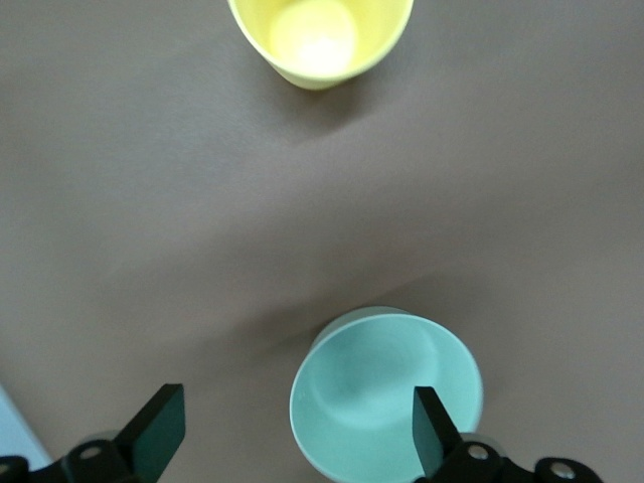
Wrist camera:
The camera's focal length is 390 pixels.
**Which way should you move, and how far in each direction, so you point directly at the cup located at x=320, y=42?
1) right by 0.7 centimeters, up by 17.6 centimeters
2) right by 0.7 centimeters, down by 17.6 centimeters**
1) right by 0.7 centimeters, up by 17.6 centimeters

**How far ahead, along the approach direction, is the cup located at x=320, y=42 from the gripper fingers?
1) 19.0 centimeters
2) 8.1 centimeters
3) 12.4 centimeters**
2) 8.1 centimeters

